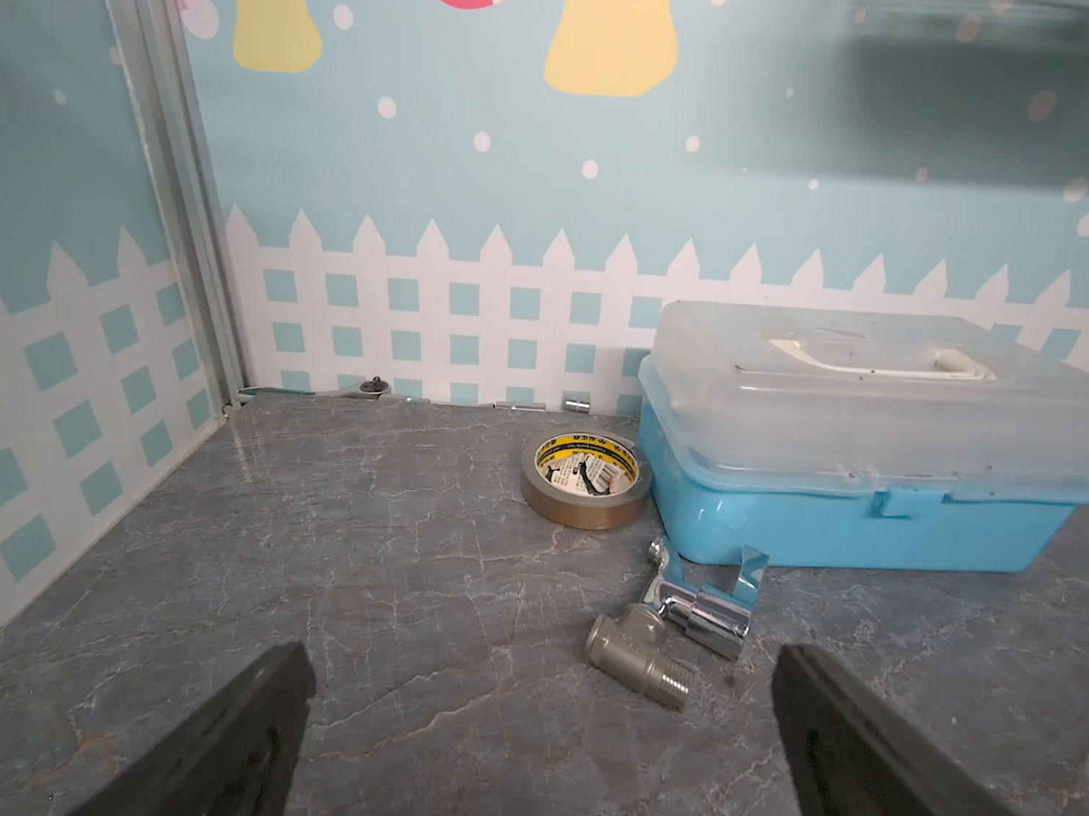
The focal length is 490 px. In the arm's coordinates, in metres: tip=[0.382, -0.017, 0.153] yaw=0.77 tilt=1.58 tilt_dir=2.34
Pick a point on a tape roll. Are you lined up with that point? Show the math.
Tape roll: pixel (585, 479)
Where the gripper would land if lowered vertically: below the image
Error right in the image ≈ 0.048 m
Error up in the image ≈ 0.245 m
Image right, in the arm's axes = (cos(yaw), sin(yaw)) = (cos(0.77), sin(0.77)) = (0.718, 0.696)
Image up, in the arm's axes = (-sin(yaw), cos(yaw)) = (-0.696, 0.718)
Move = error right × image right + error up × image up = 0.048 × (0.718, 0.696) + 0.245 × (-0.696, 0.718) = (-0.136, 0.209) m
Target = tip + move = (0.382, -0.017) + (-0.136, 0.209) = (0.246, 0.192) m
Distance to move = √((-0.136)² + 0.209²) = 0.249 m
Lined up (within 0.02 m)? 0.249 ≥ 0.02, so no
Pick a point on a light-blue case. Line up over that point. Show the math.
Light-blue case: pixel (870, 459)
Where the gripper would land if lowered vertically: below the image
Error right in the image ≈ 0.197 m
Error up in the image ≈ 0.173 m
Image right, in the arm's axes = (cos(yaw), sin(yaw)) = (cos(0.77), sin(0.77)) = (0.718, 0.696)
Image up, in the arm's axes = (-sin(yaw), cos(yaw)) = (-0.696, 0.718)
Move = error right × image right + error up × image up = 0.197 × (0.718, 0.696) + 0.173 × (-0.696, 0.718) = (0.021, 0.261) m
Target = tip + move = (0.382, -0.017) + (0.021, 0.261) = (0.403, 0.244) m
Distance to move = √(0.021² + 0.261²) = 0.262 m
Lined up already (within 0.02 m)? 0.262 ≥ 0.02, so no
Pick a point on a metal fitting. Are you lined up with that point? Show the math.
Metal fitting: pixel (639, 659)
Where the gripper would land if lowered vertically: below the image
Error right in the image ≈ 0.059 m
Error up in the image ≈ 0.098 m
Image right, in the arm's axes = (cos(yaw), sin(yaw)) = (cos(0.77), sin(0.77)) = (0.718, 0.696)
Image up, in the arm's axes = (-sin(yaw), cos(yaw)) = (-0.696, 0.718)
Move = error right × image right + error up × image up = 0.059 × (0.718, 0.696) + 0.098 × (-0.696, 0.718) = (-0.026, 0.111) m
Target = tip + move = (0.382, -0.017) + (-0.026, 0.111) = (0.356, 0.094) m
Distance to move = √((-0.026)² + 0.111²) = 0.114 m
Lined up (within 0.02 m)? 0.114 ≥ 0.02, so no
